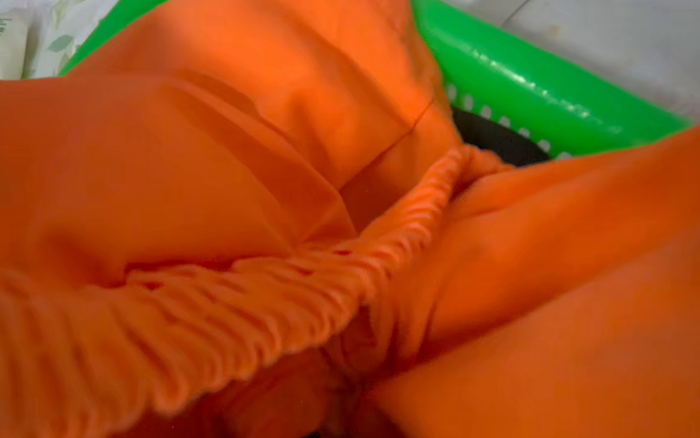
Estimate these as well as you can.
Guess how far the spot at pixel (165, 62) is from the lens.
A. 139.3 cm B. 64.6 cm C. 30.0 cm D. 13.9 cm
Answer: D. 13.9 cm
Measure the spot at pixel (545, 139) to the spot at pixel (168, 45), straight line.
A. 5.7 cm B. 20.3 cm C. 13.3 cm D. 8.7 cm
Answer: C. 13.3 cm
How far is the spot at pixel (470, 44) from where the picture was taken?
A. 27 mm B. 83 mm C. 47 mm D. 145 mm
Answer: D. 145 mm
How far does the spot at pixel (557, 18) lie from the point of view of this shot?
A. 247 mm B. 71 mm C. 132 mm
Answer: A. 247 mm
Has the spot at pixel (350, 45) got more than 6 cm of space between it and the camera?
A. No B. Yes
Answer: B. Yes
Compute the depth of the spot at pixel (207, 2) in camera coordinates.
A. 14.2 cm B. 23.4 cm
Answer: A. 14.2 cm
